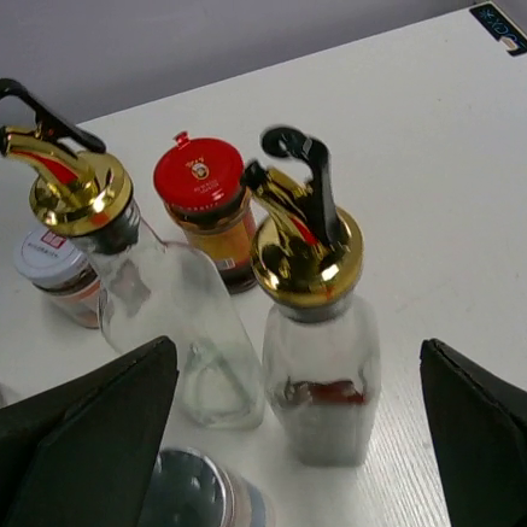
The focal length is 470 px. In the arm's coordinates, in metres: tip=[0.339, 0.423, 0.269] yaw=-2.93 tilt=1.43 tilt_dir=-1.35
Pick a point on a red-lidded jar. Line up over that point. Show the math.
Red-lidded jar: pixel (198, 174)
Where the gripper would land: (308, 408)
Gap right in the image: about -0.084 m
Gap up in the image: about 0.185 m
Image right, in the arm's axes = (cos(yaw), sin(yaw)) = (cos(-2.93), sin(-2.93)) = (-0.978, -0.210)
Image up, in the arm's axes = (-sin(yaw), cos(yaw)) = (0.210, -0.978)
Move = gap right * image right + gap up * image up = -0.084 * (-0.978, -0.210) + 0.185 * (0.210, -0.978) = (0.121, -0.163) m
New position = tip + move = (0.339, 0.423) + (0.121, -0.163) = (0.460, 0.260) m
Distance to move = sqrt(0.121^2 + (-0.163)^2) = 0.203 m
Lined up before moving (within 0.02 m)? 0.203 >= 0.02, so no
